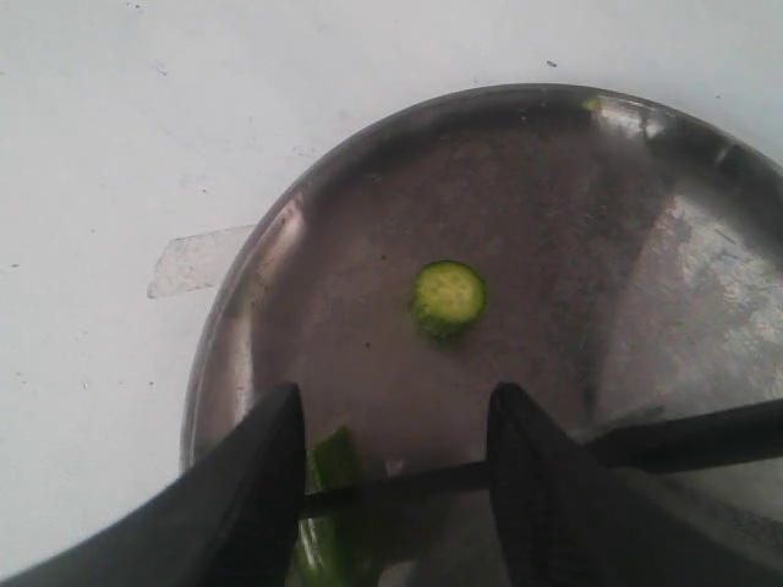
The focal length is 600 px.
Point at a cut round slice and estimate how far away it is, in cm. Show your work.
Location: (448, 296)
Edges: (418, 326), (473, 270)
Size in the image = sqrt((473 - 418)^2 + (326 - 270)^2) = 78 px
Physical size: about 2.7 cm
Depth = focal length * physical size / size in the image = 600 * 2.7 / 78 = 20.8 cm
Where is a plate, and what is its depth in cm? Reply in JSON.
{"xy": [636, 283], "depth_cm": 22.6}
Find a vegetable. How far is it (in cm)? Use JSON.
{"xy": [328, 546], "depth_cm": 17.6}
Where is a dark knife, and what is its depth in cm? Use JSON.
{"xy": [428, 486], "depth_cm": 18.7}
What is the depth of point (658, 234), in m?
0.23
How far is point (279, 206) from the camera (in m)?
0.21
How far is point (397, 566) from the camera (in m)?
0.18
